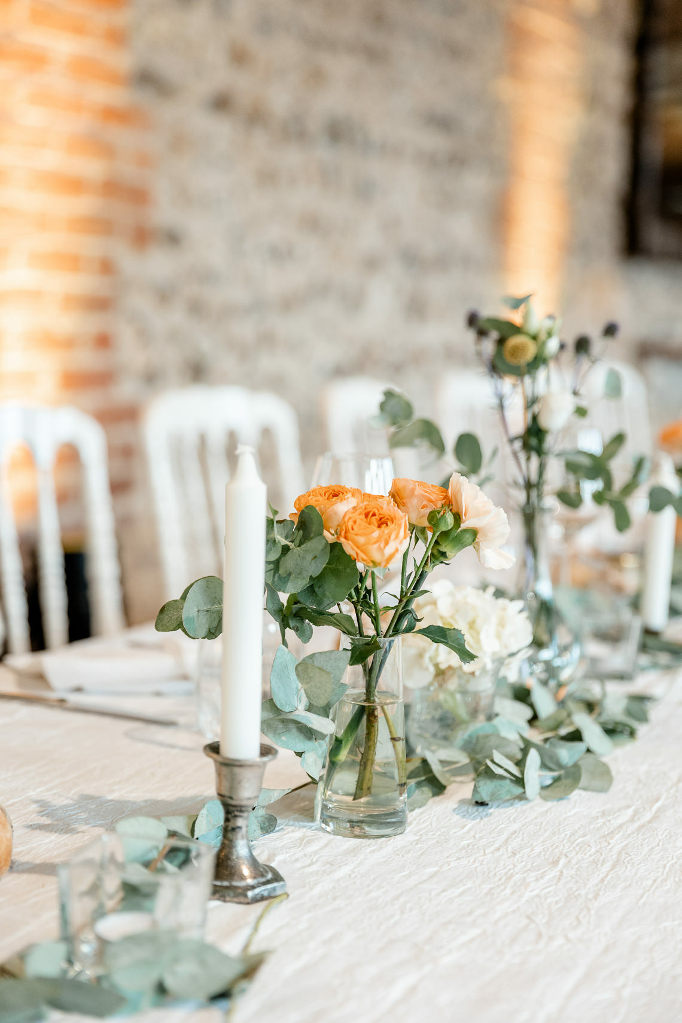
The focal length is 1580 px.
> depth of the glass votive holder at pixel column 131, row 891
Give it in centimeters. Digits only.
80.8
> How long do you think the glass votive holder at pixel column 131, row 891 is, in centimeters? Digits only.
8.6
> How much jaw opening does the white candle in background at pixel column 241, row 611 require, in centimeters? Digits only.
2.1
